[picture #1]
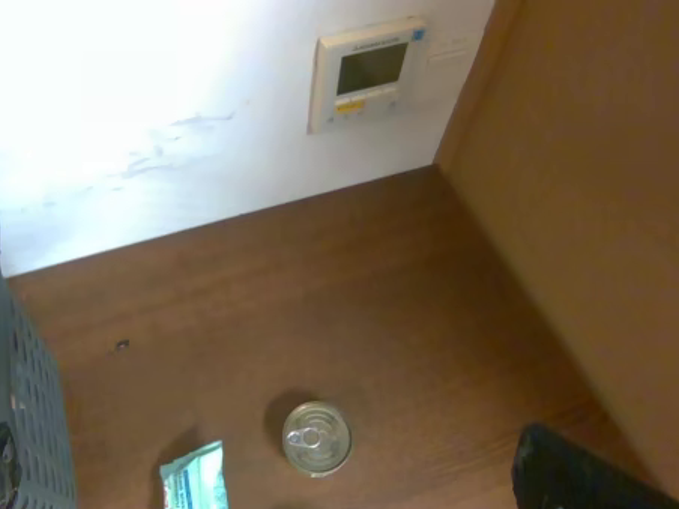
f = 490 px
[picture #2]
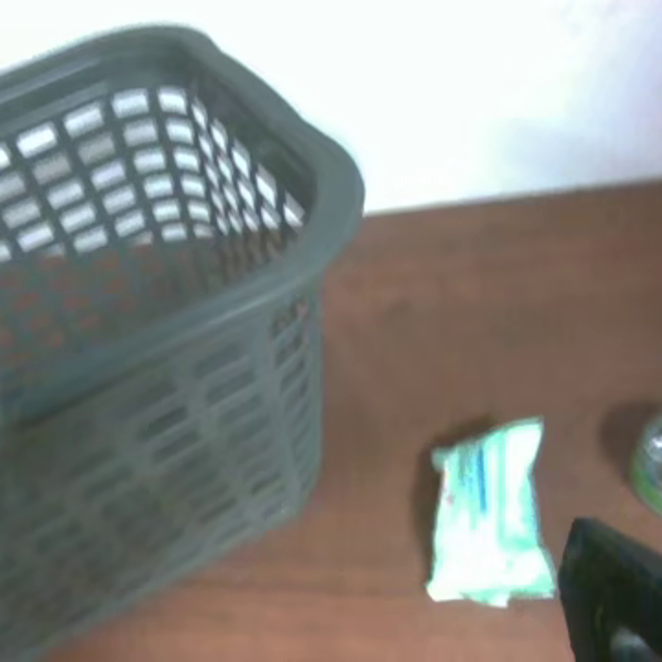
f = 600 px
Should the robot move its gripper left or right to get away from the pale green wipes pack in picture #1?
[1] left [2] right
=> [2]
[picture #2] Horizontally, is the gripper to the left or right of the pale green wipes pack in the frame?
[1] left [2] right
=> [1]
